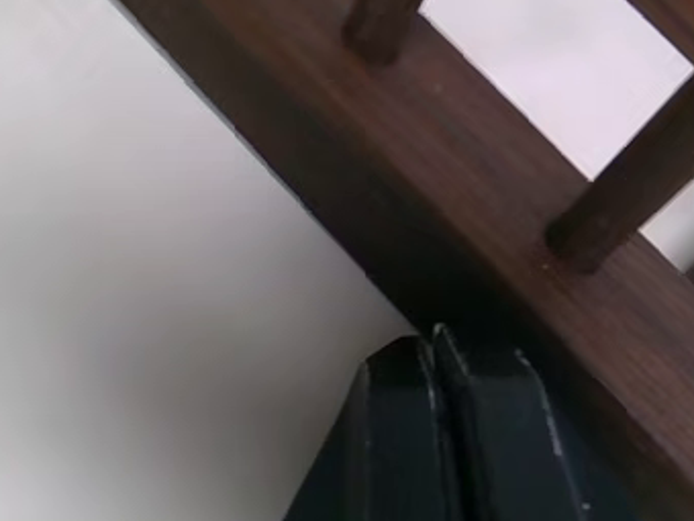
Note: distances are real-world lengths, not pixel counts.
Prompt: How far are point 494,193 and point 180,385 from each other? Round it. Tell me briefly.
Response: ~4 centimeters

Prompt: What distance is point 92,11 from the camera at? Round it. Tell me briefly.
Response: I'd say 12 centimeters.

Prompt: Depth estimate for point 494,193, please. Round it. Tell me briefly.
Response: 10 centimeters or so.

